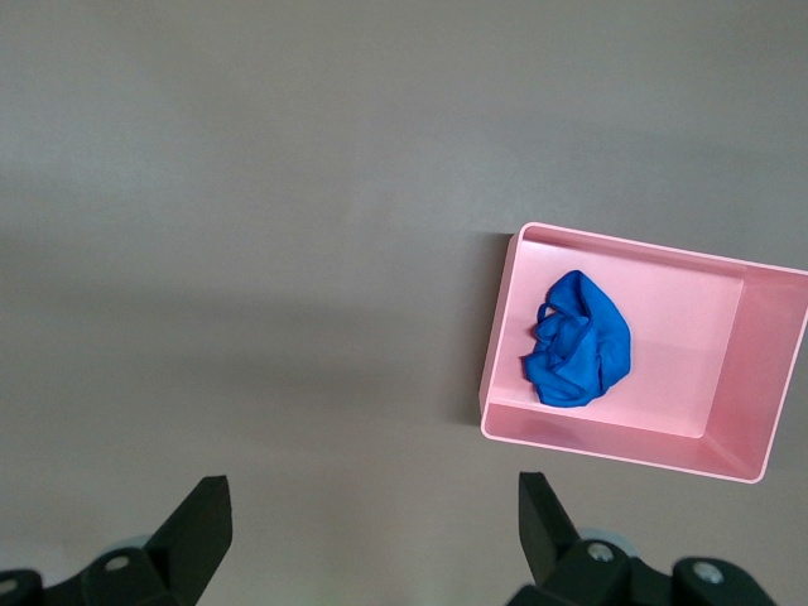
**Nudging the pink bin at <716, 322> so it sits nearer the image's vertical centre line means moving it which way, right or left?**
left

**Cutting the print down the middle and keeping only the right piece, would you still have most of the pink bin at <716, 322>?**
yes

